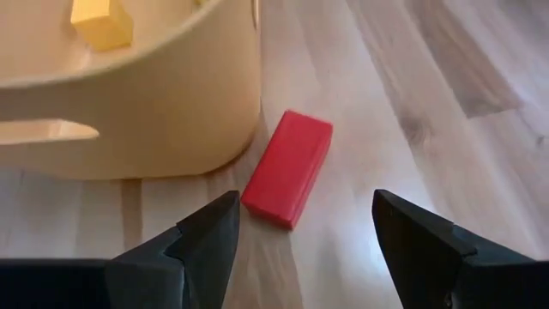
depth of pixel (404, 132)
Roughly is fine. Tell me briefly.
184mm or so.
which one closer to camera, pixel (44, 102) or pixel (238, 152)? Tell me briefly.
Should be pixel (44, 102).
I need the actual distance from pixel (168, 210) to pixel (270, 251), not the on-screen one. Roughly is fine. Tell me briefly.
About 71mm, straight-line.
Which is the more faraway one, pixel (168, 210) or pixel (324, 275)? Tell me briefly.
The farther one is pixel (168, 210).
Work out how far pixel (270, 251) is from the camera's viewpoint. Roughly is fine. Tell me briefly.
163mm or so.
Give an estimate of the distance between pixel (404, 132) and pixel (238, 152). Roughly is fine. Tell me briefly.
111mm
